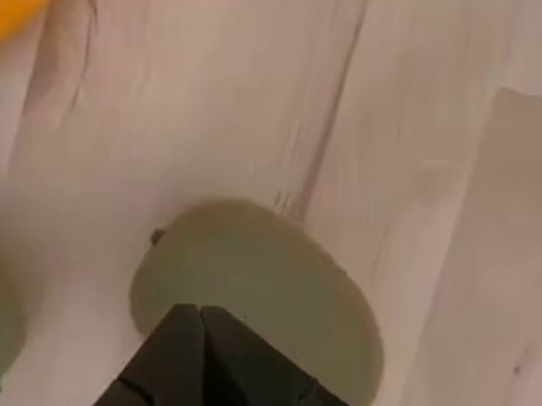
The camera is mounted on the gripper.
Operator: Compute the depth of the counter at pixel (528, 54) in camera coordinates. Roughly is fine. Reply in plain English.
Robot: The counter at pixel (528, 54) sits 8 inches from the camera.
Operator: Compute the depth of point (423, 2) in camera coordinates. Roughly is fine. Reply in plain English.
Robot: Point (423, 2) sits 8 inches from the camera.
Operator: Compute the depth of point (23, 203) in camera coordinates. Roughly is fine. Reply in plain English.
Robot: Point (23, 203) sits 7 inches from the camera.
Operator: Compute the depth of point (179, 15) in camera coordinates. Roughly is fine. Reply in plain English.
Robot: Point (179, 15) sits 7 inches from the camera.
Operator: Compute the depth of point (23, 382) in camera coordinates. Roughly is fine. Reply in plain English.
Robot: Point (23, 382) sits 7 inches from the camera.
